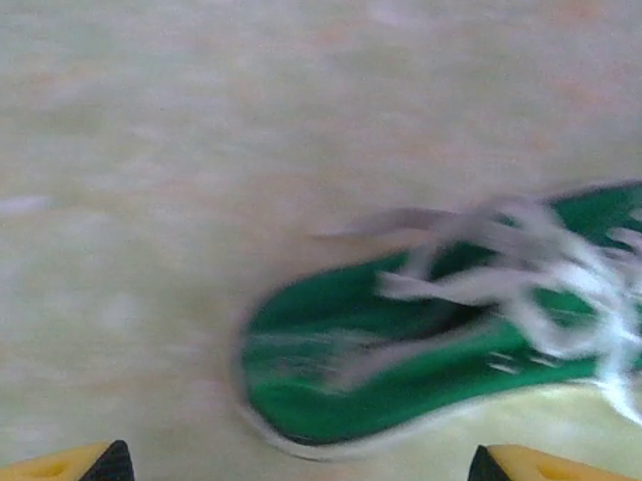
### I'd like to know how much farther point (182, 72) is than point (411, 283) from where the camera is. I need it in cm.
8.8 centimeters

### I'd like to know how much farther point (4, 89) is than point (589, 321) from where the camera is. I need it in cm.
5.0 centimeters

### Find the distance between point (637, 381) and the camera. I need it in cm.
24.2 centimeters

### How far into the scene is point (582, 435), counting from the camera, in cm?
22.5 centimeters

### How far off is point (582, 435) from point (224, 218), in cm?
17.2 centimeters

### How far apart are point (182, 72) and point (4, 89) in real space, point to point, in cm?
7.8 centimeters

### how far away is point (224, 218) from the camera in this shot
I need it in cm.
23.3 centimeters

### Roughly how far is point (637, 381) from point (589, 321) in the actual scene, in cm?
8.1 centimeters

